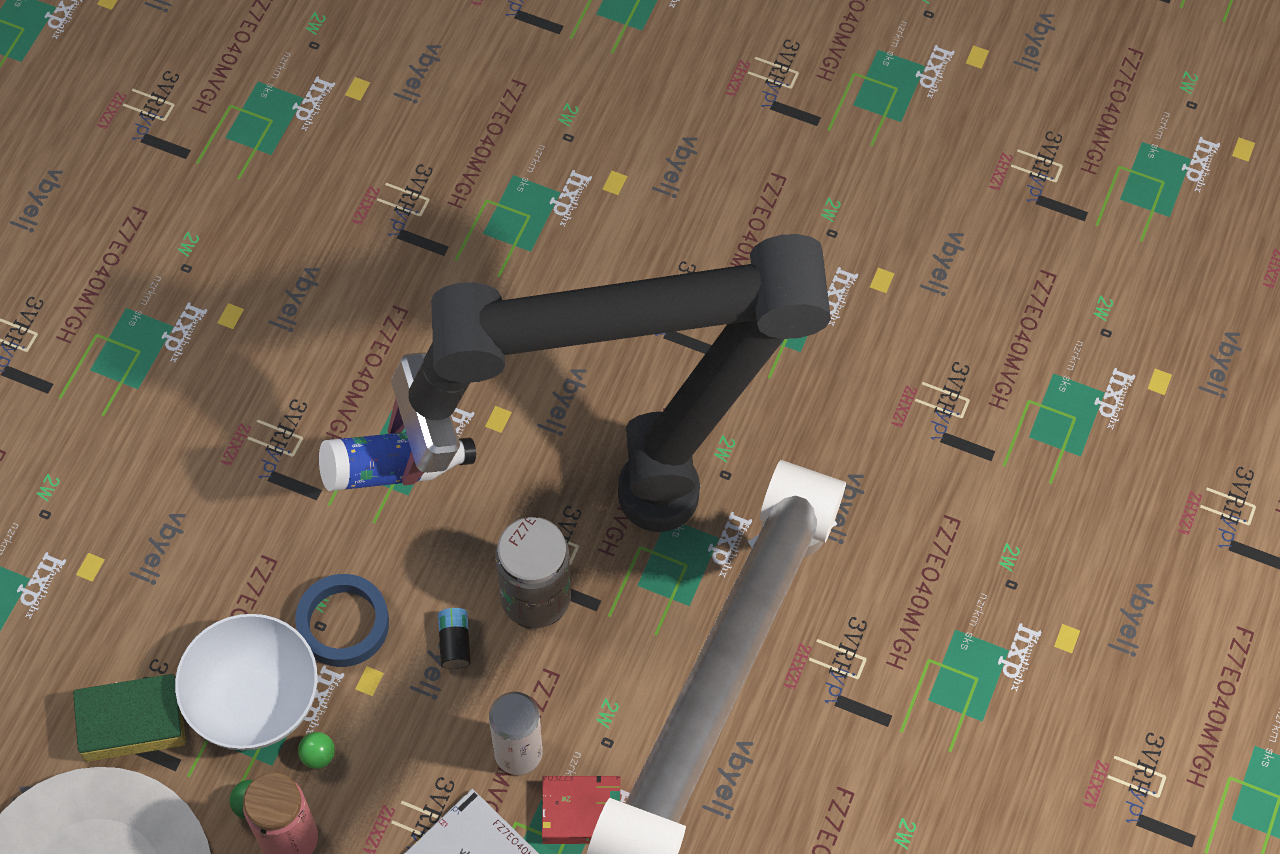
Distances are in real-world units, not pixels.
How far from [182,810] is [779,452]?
0.789m

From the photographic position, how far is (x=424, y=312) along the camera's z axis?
2.821 m

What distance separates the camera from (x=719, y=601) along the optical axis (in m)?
2.667

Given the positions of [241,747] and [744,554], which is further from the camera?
[744,554]

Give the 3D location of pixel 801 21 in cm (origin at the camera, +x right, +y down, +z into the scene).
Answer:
(20.6, -51.8, 300.7)

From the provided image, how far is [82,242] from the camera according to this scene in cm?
285.8

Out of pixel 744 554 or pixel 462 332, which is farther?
pixel 744 554

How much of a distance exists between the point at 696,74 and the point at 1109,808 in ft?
3.439

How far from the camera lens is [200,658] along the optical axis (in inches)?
102.35

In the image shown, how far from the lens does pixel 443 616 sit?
8.609ft

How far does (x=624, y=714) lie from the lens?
260.9 centimetres

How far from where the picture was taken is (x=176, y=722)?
2.560 meters

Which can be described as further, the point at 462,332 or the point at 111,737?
the point at 111,737

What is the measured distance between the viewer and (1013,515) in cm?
271.6

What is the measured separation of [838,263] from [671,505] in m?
0.395

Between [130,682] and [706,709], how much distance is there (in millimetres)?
787

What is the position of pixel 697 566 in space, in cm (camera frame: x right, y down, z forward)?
(6.6, 15.9, 268.5)
